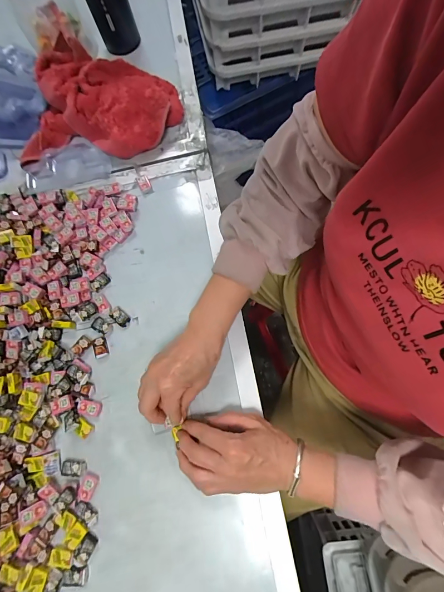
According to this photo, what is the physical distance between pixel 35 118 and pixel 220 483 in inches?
23.61

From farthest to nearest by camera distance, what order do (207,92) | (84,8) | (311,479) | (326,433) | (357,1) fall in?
1. (207,92)
2. (357,1)
3. (84,8)
4. (326,433)
5. (311,479)

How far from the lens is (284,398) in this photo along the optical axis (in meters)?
0.50

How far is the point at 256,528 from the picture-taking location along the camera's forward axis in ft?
1.20

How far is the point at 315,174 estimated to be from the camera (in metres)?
0.29

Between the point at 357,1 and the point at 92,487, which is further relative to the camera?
the point at 357,1

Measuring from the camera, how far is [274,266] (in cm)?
35.4

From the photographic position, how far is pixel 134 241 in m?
0.46

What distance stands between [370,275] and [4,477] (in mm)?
451

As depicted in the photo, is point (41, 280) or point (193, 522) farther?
point (41, 280)

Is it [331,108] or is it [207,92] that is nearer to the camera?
[331,108]

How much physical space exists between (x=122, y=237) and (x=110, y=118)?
0.578ft

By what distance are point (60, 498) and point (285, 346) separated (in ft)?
2.50

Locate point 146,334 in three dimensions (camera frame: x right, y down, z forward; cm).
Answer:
(-10.4, 5.2, 42.5)

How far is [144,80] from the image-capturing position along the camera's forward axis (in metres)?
0.46

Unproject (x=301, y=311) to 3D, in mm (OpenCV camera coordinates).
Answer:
(109, 22, 430)

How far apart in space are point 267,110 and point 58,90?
574mm

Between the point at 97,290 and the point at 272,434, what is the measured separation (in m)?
0.30

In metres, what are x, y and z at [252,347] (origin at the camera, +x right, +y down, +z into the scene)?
(0.098, 0.167, 1.009)

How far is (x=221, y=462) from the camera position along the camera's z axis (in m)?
0.33

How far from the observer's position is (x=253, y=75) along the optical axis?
0.75m

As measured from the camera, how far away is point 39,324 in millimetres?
420

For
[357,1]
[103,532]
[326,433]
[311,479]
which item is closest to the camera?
[311,479]
